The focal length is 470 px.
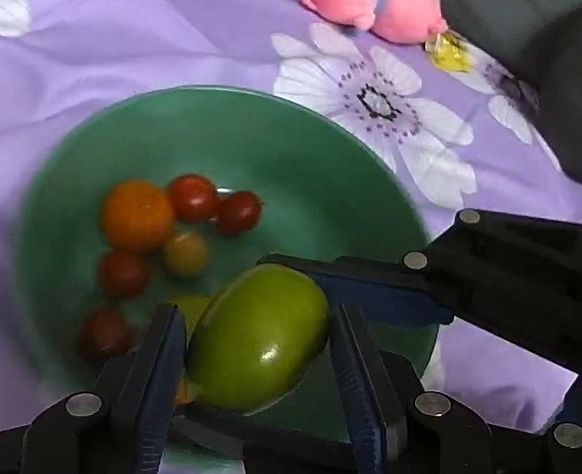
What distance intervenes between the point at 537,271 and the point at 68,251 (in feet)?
0.704

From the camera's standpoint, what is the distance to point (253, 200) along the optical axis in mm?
286

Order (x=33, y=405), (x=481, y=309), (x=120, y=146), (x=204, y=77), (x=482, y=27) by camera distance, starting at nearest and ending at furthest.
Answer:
(x=481, y=309) < (x=33, y=405) < (x=120, y=146) < (x=204, y=77) < (x=482, y=27)

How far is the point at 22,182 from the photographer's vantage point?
25.6 centimetres

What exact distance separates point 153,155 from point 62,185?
0.067m

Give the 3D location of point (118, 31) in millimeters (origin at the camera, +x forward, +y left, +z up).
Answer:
(357, 147, 175)

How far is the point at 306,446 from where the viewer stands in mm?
96

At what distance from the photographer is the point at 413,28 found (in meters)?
0.506

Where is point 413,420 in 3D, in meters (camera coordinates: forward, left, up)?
(0.079, -0.022, -0.033)

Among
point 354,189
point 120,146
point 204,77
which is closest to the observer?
point 120,146

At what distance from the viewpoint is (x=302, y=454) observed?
95mm

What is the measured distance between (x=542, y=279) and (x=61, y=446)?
12.8cm

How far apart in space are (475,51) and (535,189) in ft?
0.827

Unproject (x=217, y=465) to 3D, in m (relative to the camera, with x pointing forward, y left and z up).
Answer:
(0.154, 0.025, -0.083)

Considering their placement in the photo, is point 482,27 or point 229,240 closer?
point 229,240

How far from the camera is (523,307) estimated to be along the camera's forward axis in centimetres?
11.5

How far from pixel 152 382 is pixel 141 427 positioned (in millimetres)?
13

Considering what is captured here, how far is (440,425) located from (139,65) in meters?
0.323

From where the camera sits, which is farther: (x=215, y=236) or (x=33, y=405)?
(x=215, y=236)

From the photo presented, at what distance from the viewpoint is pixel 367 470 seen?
0.078 meters

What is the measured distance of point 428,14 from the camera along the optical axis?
497mm

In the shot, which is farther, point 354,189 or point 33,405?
point 354,189

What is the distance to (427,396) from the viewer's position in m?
0.084
